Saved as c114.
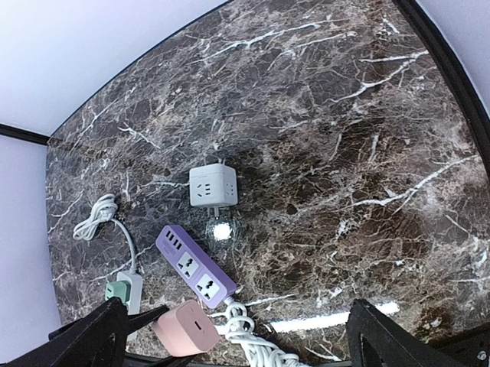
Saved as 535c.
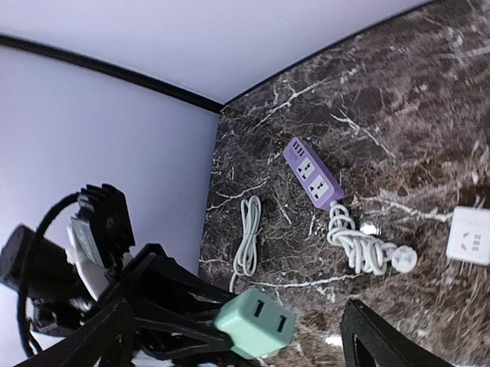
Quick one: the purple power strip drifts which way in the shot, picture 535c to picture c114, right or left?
left
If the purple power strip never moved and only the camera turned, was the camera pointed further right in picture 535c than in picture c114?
no
